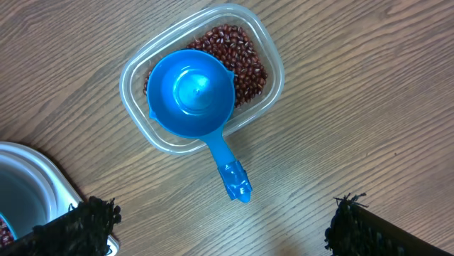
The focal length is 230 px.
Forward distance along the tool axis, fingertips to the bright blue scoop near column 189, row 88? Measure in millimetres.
190 mm

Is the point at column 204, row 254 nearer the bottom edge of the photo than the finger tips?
Yes

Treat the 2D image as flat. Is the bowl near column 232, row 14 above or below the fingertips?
Above

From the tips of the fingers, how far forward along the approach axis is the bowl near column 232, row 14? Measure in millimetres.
173 mm

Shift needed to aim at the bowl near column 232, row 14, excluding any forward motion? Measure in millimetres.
Right by 6 mm; up by 78 mm

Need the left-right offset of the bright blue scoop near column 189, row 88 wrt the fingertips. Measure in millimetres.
Left by 42 mm

